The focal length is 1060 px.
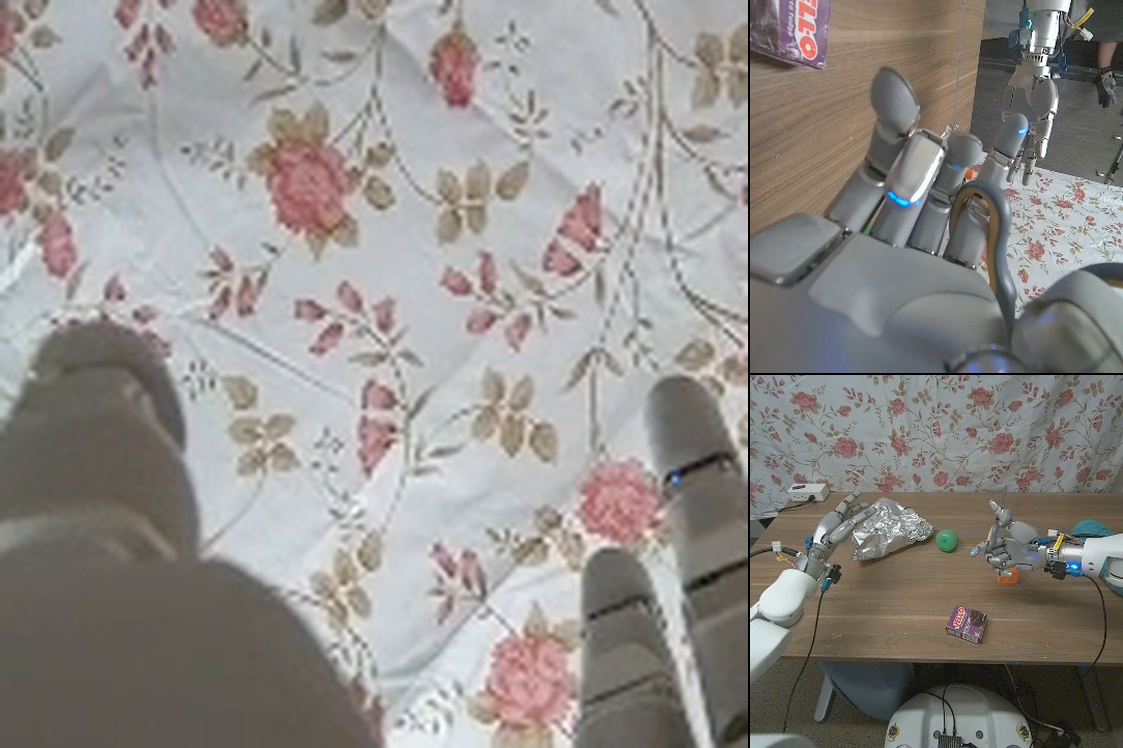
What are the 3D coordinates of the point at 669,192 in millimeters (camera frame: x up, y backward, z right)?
(98, -605, 174)

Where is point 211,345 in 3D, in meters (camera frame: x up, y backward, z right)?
(0.015, -0.758, -0.100)

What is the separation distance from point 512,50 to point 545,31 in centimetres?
2.4

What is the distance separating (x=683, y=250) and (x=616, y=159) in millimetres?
68

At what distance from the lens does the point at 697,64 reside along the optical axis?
0.600m

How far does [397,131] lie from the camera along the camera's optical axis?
70.3 cm

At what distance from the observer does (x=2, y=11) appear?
86.1 cm

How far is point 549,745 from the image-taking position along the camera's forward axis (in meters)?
0.628

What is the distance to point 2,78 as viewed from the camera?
2.790ft

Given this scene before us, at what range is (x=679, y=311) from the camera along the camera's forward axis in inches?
23.47

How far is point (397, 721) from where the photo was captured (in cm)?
68.2

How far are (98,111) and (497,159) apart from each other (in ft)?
0.961

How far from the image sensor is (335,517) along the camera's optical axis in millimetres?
722

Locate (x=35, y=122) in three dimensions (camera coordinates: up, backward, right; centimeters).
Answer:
(15.9, -83.1, -22.3)

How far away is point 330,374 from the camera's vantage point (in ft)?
2.371

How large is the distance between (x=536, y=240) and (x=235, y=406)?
0.231 meters
